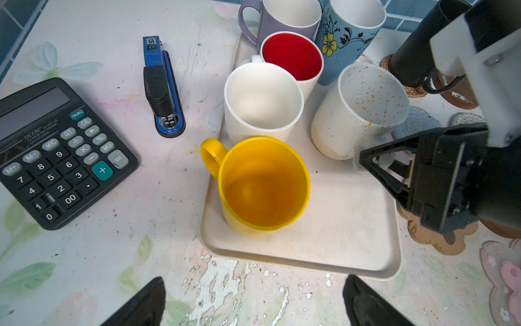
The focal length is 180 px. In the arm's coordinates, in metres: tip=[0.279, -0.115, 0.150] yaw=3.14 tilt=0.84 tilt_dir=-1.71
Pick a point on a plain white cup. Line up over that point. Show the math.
Plain white cup: pixel (261, 99)
Where the gripper would land: (234, 265)
Offset right in the picture ~ 0.025 m
Offset up in the picture ~ 0.182 m
Picture right, in the arm's axes = (cos(yaw), sin(yaw)) = (cos(3.14), sin(3.14)) = (-1.000, 0.002)
Picture up, in the arm's axes = (-sin(yaw), cos(yaw)) = (-0.002, -1.000)
Move = offset right * picture right + offset up * picture up = 0.025 * (-1.000, 0.002) + 0.182 * (-0.002, -1.000) = (-0.025, -0.182) m
Target = tip + move = (0.279, -0.115) + (-0.025, -0.182) = (0.254, -0.297) m
Distance to move = sqrt((-0.025)**2 + (-0.182)**2) = 0.184 m
Lined up already (within 0.02 m)? 0.184 >= 0.02, so no
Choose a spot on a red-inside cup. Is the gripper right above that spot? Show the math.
Red-inside cup: pixel (293, 56)
Where the gripper would land: (234, 265)
Offset right in the picture ~ 0.076 m
Offset up in the picture ~ 0.268 m
Picture right, in the arm's axes = (cos(yaw), sin(yaw)) = (cos(3.14), sin(3.14)) = (-1.000, 0.002)
Picture up, in the arm's axes = (-sin(yaw), cos(yaw)) = (-0.002, -1.000)
Move = offset right * picture right + offset up * picture up = 0.076 * (-1.000, 0.002) + 0.268 * (-0.002, -1.000) = (-0.077, -0.268) m
Target = tip + move = (0.279, -0.115) + (-0.077, -0.268) = (0.202, -0.383) m
Distance to move = sqrt((-0.077)**2 + (-0.268)**2) = 0.279 m
Lined up (within 0.02 m)? 0.279 >= 0.02, so no
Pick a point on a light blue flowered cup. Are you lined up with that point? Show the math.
Light blue flowered cup: pixel (347, 42)
Where the gripper would land: (234, 265)
Offset right in the picture ~ 0.144 m
Offset up in the picture ~ 0.269 m
Picture right, in the arm's axes = (cos(yaw), sin(yaw)) = (cos(3.14), sin(3.14)) = (-1.000, 0.002)
Picture up, in the arm's axes = (-sin(yaw), cos(yaw)) = (-0.002, -1.000)
Move = offset right * picture right + offset up * picture up = 0.144 * (-1.000, 0.002) + 0.269 * (-0.002, -1.000) = (-0.145, -0.269) m
Target = tip + move = (0.279, -0.115) + (-0.145, -0.269) = (0.134, -0.384) m
Distance to move = sqrt((-0.145)**2 + (-0.269)**2) = 0.306 m
Lined up (within 0.02 m)? 0.306 >= 0.02, so no
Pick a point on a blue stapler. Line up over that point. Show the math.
Blue stapler: pixel (161, 90)
Where the gripper would land: (234, 265)
Offset right in the picture ~ -0.099 m
Offset up in the picture ~ 0.191 m
Picture right, in the arm's axes = (cos(yaw), sin(yaw)) = (cos(3.14), sin(3.14)) = (-1.000, 0.002)
Picture up, in the arm's axes = (-sin(yaw), cos(yaw)) = (-0.002, -1.000)
Move = offset right * picture right + offset up * picture up = -0.099 * (-1.000, 0.002) + 0.191 * (-0.002, -1.000) = (0.099, -0.191) m
Target = tip + move = (0.279, -0.115) + (0.099, -0.191) = (0.378, -0.306) m
Distance to move = sqrt(0.099**2 + (-0.191)**2) = 0.215 m
Lined up already (within 0.02 m)? 0.215 >= 0.02, so no
